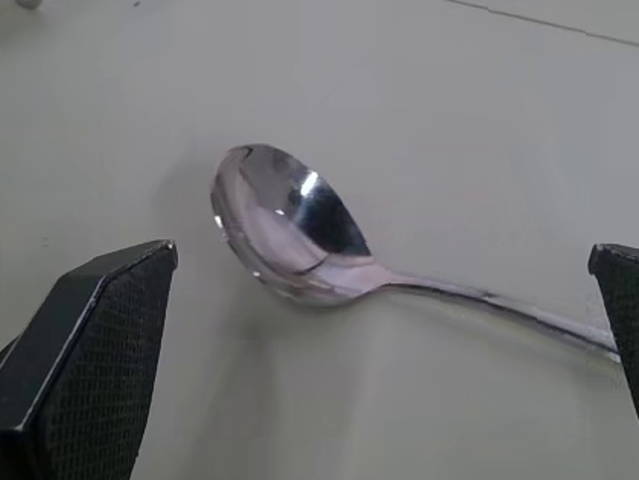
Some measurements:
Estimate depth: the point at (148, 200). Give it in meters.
Looks like 0.145 m.
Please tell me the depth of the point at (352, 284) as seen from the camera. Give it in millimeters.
About 141 mm.
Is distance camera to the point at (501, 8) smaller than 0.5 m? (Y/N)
Y
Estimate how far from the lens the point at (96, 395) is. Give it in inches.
2.7 in.
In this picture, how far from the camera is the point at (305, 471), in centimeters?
The camera is 11.1 cm from the point at (305, 471).
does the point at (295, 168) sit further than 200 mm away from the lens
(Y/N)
N
